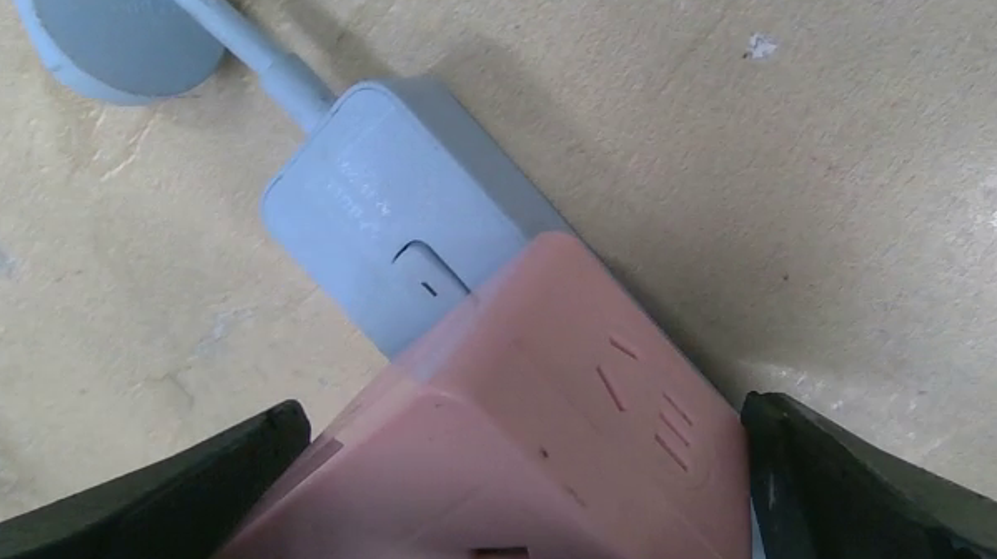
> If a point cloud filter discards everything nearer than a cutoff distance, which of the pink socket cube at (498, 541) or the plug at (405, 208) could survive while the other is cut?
the plug
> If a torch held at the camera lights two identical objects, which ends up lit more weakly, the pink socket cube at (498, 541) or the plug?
the plug
